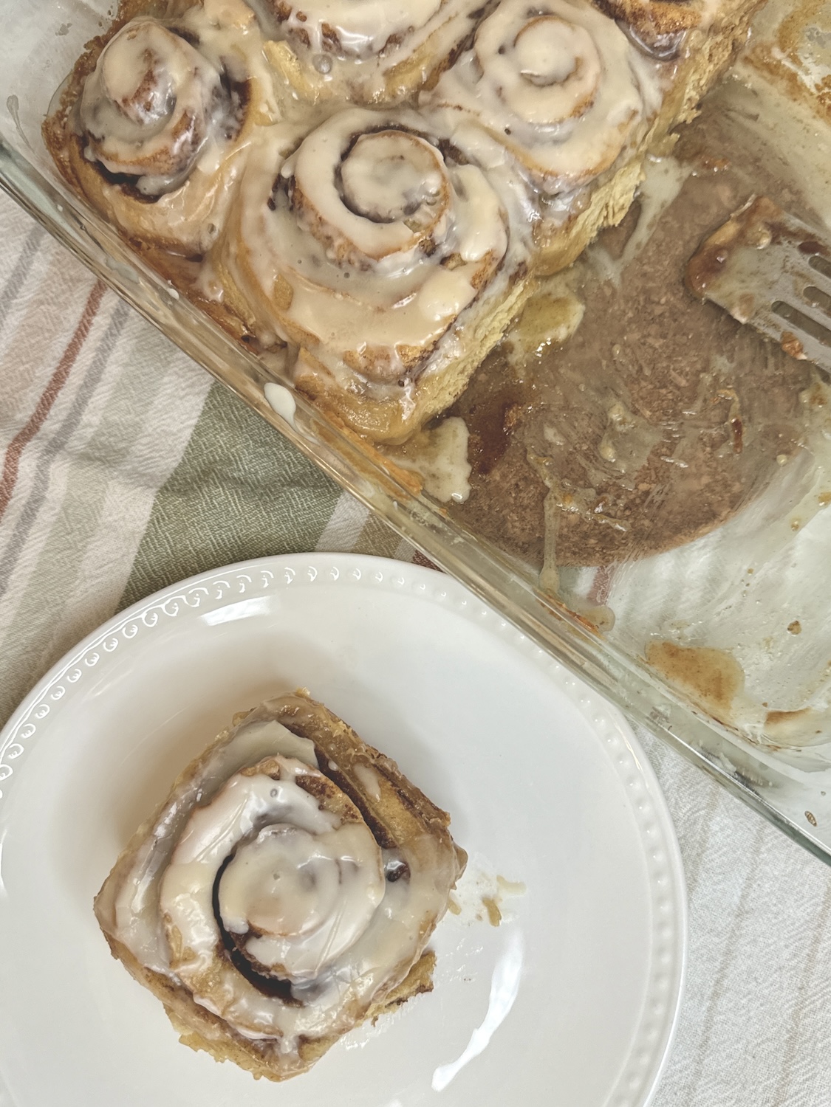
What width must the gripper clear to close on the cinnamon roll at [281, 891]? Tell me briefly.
Just about 8.3 centimeters.
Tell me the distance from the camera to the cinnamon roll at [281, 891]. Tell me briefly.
Depth: 27.7 centimeters.
